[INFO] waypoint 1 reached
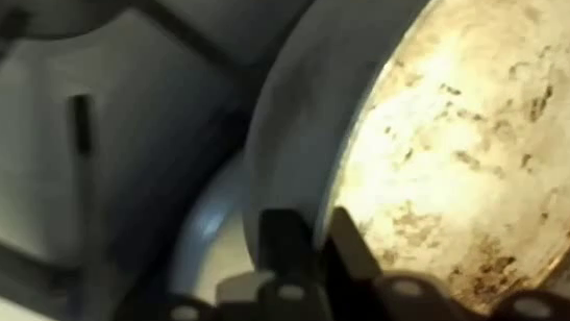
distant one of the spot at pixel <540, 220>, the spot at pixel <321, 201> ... spot at pixel <540, 220>
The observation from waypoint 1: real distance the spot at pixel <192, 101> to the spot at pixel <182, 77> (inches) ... 0.4
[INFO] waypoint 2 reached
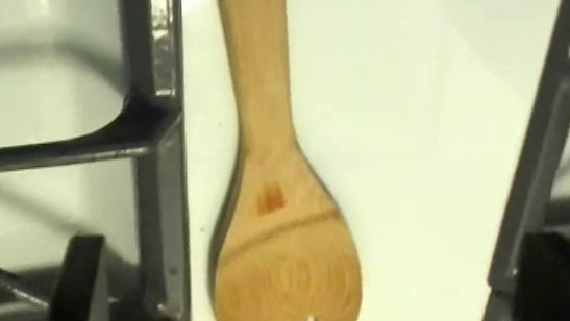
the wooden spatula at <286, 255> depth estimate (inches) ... 12.5
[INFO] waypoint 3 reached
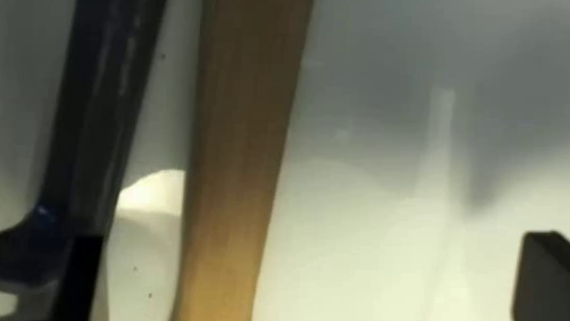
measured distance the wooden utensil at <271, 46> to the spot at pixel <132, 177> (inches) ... 1.8
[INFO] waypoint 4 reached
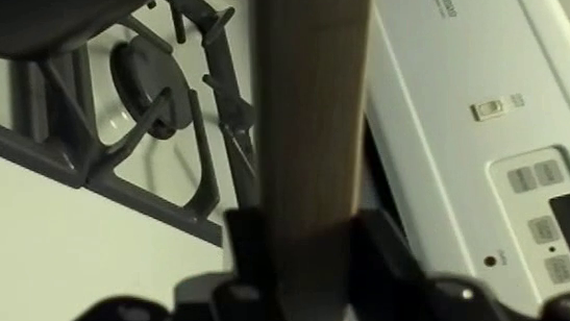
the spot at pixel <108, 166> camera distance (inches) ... 17.4
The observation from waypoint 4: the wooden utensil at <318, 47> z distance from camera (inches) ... 5.3
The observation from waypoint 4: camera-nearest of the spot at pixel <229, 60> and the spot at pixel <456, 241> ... spot at pixel <456, 241>
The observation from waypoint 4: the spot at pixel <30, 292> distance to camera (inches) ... 14.2
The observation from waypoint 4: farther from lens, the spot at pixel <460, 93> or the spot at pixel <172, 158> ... spot at pixel <460, 93>
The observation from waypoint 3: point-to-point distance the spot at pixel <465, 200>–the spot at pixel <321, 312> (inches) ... 1.9
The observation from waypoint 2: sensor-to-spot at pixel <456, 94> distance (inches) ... 12.4
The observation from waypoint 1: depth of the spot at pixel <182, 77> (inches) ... 12.0
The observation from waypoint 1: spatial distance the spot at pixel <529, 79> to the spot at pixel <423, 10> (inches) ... 3.8
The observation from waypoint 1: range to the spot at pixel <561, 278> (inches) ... 10.8
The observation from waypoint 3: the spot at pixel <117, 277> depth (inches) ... 7.7
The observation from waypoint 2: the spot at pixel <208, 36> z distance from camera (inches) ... 10.6
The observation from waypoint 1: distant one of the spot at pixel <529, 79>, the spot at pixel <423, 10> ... spot at pixel <529, 79>
